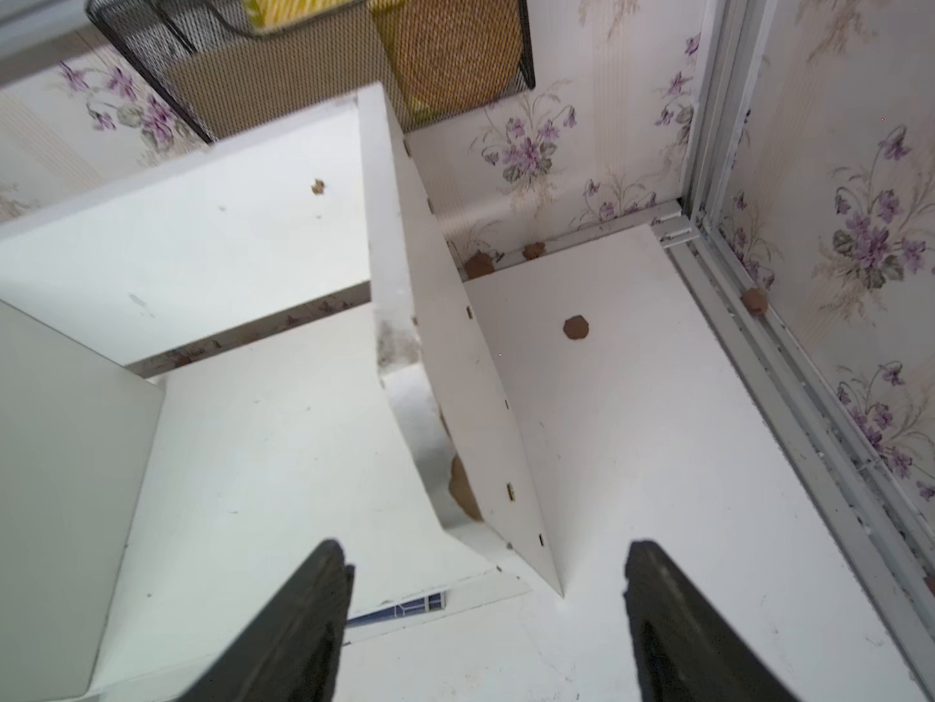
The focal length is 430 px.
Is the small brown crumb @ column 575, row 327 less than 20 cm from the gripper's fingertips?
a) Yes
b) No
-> b) No
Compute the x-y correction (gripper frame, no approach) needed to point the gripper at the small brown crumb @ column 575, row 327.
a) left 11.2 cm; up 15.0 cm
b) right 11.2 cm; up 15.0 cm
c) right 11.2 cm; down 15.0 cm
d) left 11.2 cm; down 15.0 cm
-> c) right 11.2 cm; down 15.0 cm
